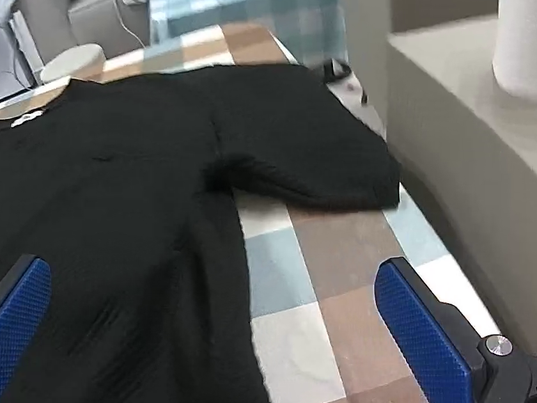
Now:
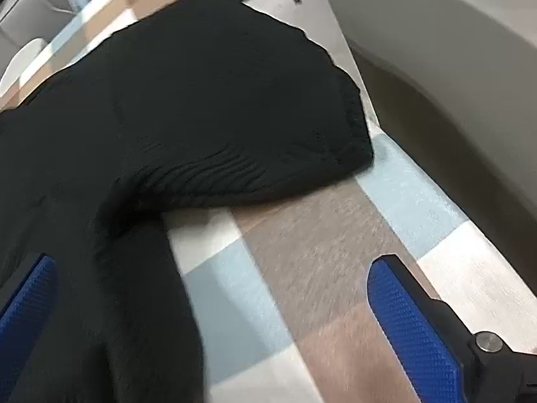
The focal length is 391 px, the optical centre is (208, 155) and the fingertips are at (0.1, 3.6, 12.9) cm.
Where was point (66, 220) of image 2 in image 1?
[139, 177]
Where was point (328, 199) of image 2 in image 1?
[360, 219]
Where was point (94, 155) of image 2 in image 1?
[184, 138]
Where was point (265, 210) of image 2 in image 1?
[313, 214]
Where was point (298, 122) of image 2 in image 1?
[355, 166]
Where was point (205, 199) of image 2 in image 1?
[279, 190]
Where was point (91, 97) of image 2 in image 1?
[187, 100]
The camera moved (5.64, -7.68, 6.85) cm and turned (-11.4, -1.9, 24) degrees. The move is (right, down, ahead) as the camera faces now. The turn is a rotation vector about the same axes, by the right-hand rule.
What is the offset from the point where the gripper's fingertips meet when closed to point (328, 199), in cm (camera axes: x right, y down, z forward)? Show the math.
Match in image 1: (360, 219)
Lens distortion: small
With the camera's turn undone = (360, 219) rotated by (11.4, 1.9, -24) degrees = (372, 72)
Parallax in y = 72 - 199 = -127 px
Pixels from centre = 72 - 155 = -83 px
Depth = (focal length * move down - pixels from centre * move ahead) / parallax = (391 * (-7.68) - (-83) * 6.85) / (-127) = (-3002.88 - (-568.55)) / (-127) = -2434.33 / (-127) = 19.2 cm
Right of the camera: about 6.1 cm
Down from the camera: about 2.2 cm
Offset = (right, down, depth) - fingertips = (6.1, 2.2, 19.2) - (0.1, 3.6, 12.9) = (6.0, -1.4, 6.3) cm
Between the fingers? no
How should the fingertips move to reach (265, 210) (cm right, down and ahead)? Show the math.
Match in image 1: (313, 214)
Lens distortion: small
With the camera's turn undone = (313, 214) rotated by (11.4, 1.9, -24) degrees = (326, 87)
Parallax in y = 87 - 210 = -123 px
Pixels from centre = 87 - 155 = -68 px
Depth = (focal length * move down - pixels from centre * move ahead) / parallax = (391 * (-7.68) - (-68) * 6.85) / (-123) = (-3002.88 - (-465.8)) / (-123) = -2537.08 / (-123) = 20.6 cm
Right of the camera = (x - centre x) * depth / focal length = (265 - 208) * 20.6 / 391 = 3.0 cm
Down from the camera = (y - centre y) * depth / focal length = (210 - 155) * 20.6 / 391 = 2.9 cm
Offset = (right, down, depth) - fingertips = (3.0, 2.9, 20.6) - (0.1, 3.6, 12.9) = (2.9, -0.7, 7.7) cm
Between the fingers? no
